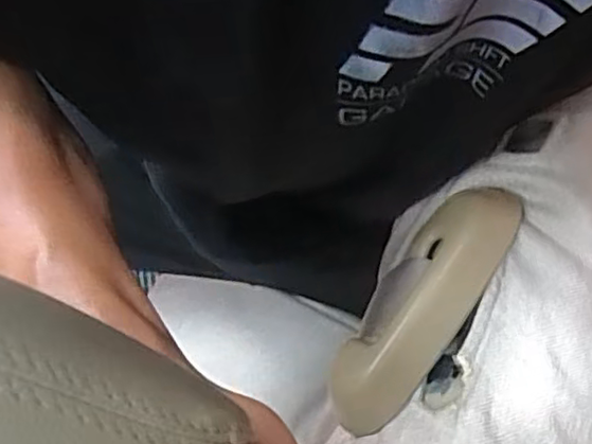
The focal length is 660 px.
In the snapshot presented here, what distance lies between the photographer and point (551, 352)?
32.7cm

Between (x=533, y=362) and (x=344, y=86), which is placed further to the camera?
(x=533, y=362)

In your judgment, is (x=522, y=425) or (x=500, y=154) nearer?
(x=522, y=425)

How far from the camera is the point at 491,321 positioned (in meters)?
0.342

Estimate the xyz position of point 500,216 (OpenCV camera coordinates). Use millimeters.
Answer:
(115, -4, 364)

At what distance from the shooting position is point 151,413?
0.682 feet

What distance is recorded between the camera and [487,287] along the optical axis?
35.3 cm

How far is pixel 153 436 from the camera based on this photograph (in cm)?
20.6

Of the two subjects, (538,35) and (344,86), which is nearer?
(538,35)

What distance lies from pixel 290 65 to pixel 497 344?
176 mm

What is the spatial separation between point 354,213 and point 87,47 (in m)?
0.245

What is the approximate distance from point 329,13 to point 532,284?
187mm

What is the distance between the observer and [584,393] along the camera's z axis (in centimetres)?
32.5

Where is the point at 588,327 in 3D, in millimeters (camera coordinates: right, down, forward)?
(158, 56, 336)

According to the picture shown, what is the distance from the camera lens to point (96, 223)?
1.171 ft

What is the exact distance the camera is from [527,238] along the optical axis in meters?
0.358

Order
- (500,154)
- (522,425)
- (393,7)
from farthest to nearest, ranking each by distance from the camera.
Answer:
(500,154) > (522,425) > (393,7)

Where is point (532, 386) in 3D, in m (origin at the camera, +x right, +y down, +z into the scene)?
(0.121, 0.084, 0.320)

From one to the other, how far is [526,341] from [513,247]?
0.187ft

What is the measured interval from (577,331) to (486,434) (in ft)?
0.256

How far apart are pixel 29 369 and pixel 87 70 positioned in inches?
6.12

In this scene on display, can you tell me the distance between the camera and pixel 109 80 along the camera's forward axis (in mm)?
313

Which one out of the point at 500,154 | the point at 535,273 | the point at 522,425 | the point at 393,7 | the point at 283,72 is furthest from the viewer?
the point at 500,154
